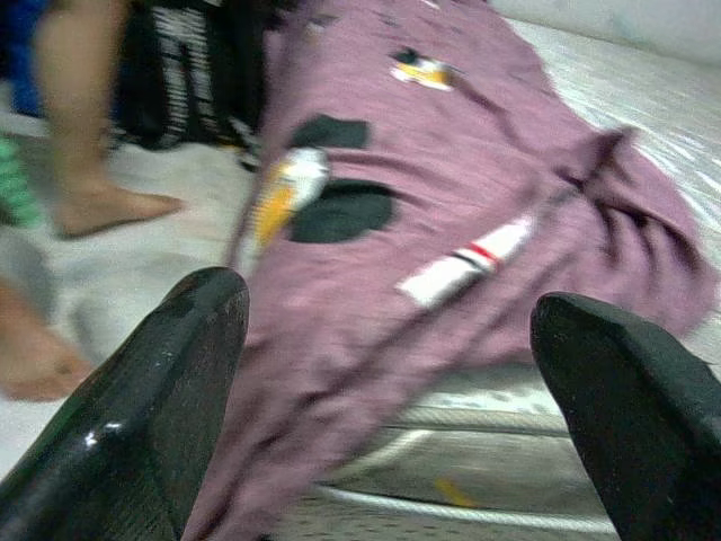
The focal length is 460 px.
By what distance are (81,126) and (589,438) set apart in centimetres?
96.2

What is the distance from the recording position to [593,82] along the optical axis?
991mm

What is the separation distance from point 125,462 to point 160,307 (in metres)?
0.028

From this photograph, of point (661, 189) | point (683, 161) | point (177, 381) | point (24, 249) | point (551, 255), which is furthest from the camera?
point (24, 249)

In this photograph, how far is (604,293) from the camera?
1.013 ft

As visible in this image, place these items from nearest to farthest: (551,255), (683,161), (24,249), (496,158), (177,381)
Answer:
(177,381) < (551,255) < (496,158) < (683,161) < (24,249)

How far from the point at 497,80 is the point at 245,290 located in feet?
2.494

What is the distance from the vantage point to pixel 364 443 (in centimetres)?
27.4

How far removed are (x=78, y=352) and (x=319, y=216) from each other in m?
0.597

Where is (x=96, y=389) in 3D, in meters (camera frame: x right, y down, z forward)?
(-0.035, 0.015, 0.059)

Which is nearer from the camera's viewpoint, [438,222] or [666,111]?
[438,222]

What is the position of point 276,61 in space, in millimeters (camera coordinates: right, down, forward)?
(-218, -517, 1130)

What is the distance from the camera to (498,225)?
0.326 meters

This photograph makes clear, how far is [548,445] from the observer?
287mm

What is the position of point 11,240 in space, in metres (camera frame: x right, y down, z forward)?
(-0.668, -0.057, 0.865)

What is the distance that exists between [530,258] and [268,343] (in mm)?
181

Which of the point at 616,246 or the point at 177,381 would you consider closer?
the point at 177,381

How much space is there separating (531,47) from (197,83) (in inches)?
30.15

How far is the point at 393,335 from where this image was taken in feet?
0.868

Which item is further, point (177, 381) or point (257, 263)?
point (257, 263)

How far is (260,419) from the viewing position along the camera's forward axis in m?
0.273

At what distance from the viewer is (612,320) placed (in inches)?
2.98

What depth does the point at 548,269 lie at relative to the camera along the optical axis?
306mm
